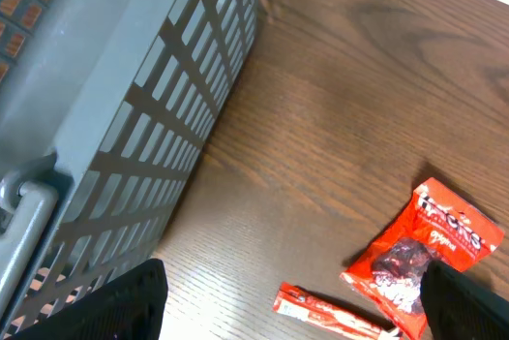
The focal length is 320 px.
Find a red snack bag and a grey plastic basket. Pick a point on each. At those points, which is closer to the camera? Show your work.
Red snack bag: pixel (440, 230), depth ≈ 34.8 cm
Grey plastic basket: pixel (131, 59), depth ≈ 12.1 cm
Depths: 12.1 < 34.8
Answer: grey plastic basket
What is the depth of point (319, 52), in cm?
40.1
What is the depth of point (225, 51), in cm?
26.8
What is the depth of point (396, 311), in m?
0.343
